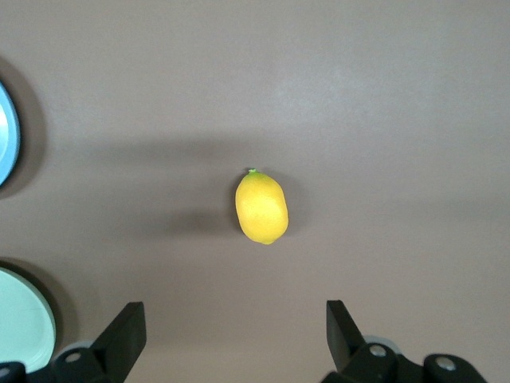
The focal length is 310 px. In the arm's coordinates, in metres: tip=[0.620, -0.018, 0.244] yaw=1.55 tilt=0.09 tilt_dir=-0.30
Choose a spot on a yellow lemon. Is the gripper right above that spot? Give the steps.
Yellow lemon: at (260, 208)
Where the gripper would land: (249, 211)
Error right in the image: about 0.013 m
Error up in the image: about 0.004 m
Image right, in the arm's axes = (cos(yaw), sin(yaw)) = (cos(1.55), sin(1.55)) = (0.021, 1.000)
Image up, in the arm's axes = (-sin(yaw), cos(yaw)) = (-1.000, 0.021)
Move = error right * image right + error up * image up = 0.013 * (0.021, 1.000) + 0.004 * (-1.000, 0.021) = (-0.004, 0.013) m
Target = tip + move = (0.620, -0.018) + (-0.004, 0.013) = (0.616, -0.005) m
Length of the move = sqrt((-0.004)^2 + 0.013^2) = 0.014 m
Lined up (within 0.02 m)? 0.014 < 0.02, so yes
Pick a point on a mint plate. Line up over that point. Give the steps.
Mint plate: at (23, 327)
Where the gripper would land: (249, 211)
Error right in the image: about -0.329 m
Error up in the image: about -0.183 m
Image right, in the arm's axes = (cos(yaw), sin(yaw)) = (cos(1.55), sin(1.55)) = (0.021, 1.000)
Image up, in the arm's axes = (-sin(yaw), cos(yaw)) = (-1.000, 0.021)
Move = error right * image right + error up * image up = -0.329 * (0.021, 1.000) + (-0.183) * (-1.000, 0.021) = (0.176, -0.333) m
Target = tip + move = (0.620, -0.018) + (0.176, -0.333) = (0.796, -0.351) m
Length of the move = sqrt(0.176^2 + (-0.333)^2) = 0.377 m
Lined up before moving (within 0.02 m)? 0.377 >= 0.02, so no
